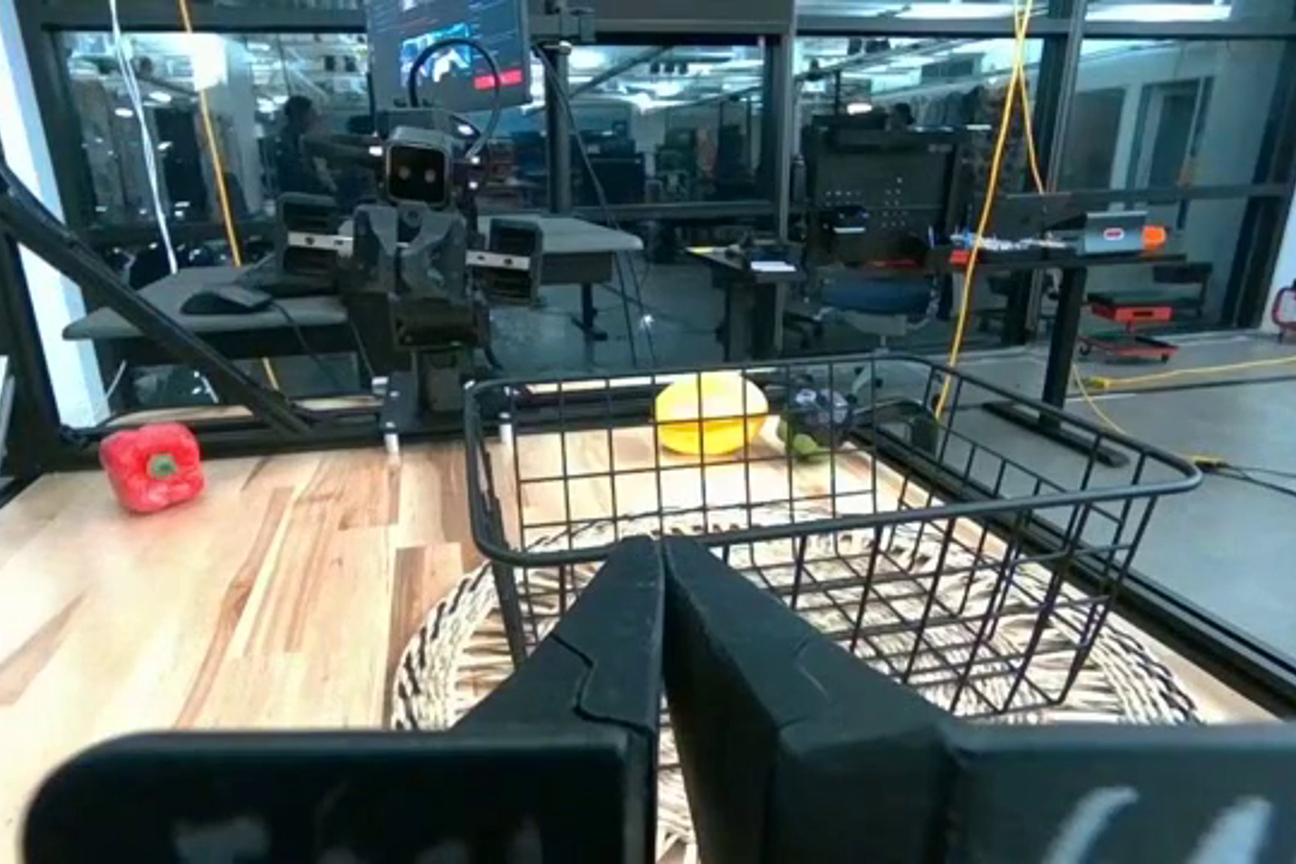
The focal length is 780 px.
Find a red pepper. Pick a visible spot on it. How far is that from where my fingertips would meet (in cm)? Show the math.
Where the fingertips would meet: at (669, 563), depth ≈ 10.9 cm
Red pepper: at (150, 457), depth ≈ 59.2 cm
Forward = object depth - fingertip depth = 59.2 - 10.9 = 48.3 cm
Right of the fingertips ≈ -35.2 cm
Down from the fingertips ≈ 0.2 cm
Distance = sqrt(forward^2 + right^2 + down^2) = sqrt(48.3^2 + (-35.2)^2 + 0.2^2) = 59.8 cm
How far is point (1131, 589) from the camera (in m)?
0.432
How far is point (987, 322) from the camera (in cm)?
414.3
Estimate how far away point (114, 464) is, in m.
0.587
